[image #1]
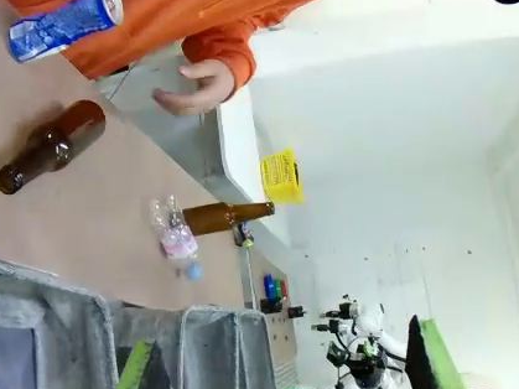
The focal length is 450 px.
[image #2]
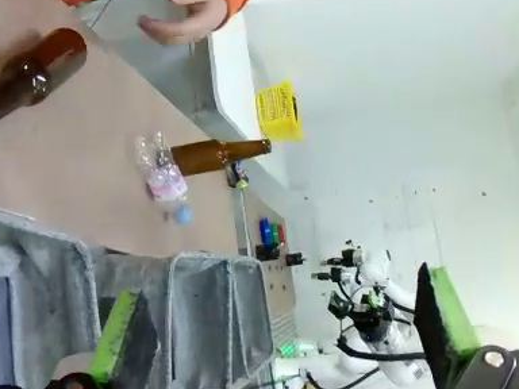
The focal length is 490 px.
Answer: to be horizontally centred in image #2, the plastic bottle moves right.
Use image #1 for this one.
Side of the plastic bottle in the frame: left.
